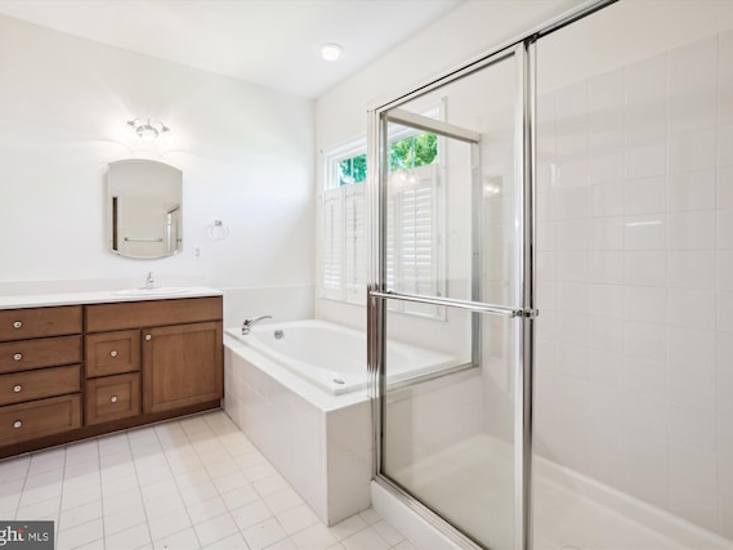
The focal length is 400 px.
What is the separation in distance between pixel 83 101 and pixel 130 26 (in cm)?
60

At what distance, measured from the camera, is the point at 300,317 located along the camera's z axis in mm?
3692

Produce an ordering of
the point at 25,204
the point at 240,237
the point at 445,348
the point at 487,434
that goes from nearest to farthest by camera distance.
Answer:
the point at 487,434 → the point at 445,348 → the point at 25,204 → the point at 240,237

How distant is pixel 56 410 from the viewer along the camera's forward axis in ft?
7.48

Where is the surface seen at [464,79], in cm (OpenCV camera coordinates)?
(37, -73, 149)

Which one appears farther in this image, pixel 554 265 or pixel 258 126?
pixel 258 126

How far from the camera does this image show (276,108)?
3.54 meters

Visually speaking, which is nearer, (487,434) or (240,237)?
(487,434)

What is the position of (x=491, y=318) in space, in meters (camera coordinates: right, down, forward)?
(0.45, 0.16, 1.44)

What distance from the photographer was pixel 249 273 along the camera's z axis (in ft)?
11.3

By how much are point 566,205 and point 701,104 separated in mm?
591

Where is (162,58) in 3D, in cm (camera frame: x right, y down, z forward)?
(-150, -160, 300)

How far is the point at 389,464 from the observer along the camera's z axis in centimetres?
177

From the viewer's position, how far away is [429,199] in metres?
1.88

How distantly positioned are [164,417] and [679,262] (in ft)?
9.78

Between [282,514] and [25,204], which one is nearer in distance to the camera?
[282,514]

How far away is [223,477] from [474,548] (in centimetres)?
128

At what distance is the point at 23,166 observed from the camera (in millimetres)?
2568

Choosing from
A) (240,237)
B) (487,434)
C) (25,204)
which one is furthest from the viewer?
(240,237)

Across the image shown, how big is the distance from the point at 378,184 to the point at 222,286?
1988mm

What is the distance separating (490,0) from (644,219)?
1465 mm

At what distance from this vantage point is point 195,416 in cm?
278

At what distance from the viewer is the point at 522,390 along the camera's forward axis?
1215mm
